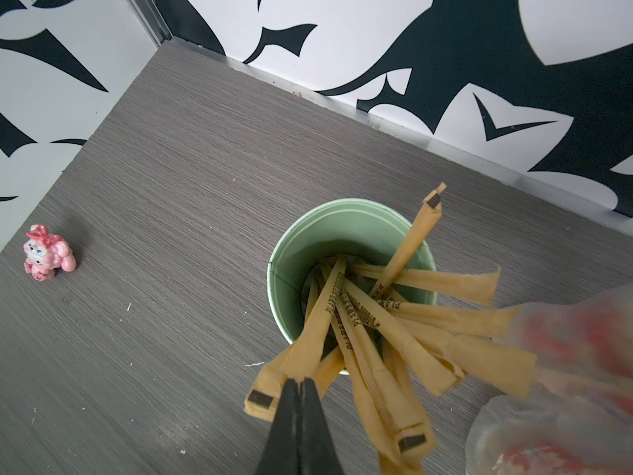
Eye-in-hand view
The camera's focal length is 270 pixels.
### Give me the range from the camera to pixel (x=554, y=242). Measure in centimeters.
About 32.1 centimeters.

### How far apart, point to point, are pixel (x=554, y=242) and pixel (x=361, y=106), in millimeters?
My estimate is 293 millimeters.

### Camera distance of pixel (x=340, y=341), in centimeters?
I'd say 15.0 centimeters.

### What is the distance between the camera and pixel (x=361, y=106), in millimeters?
It's about 408 millimeters away.

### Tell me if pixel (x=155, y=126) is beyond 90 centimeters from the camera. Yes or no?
no

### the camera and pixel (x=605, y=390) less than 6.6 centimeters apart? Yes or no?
no

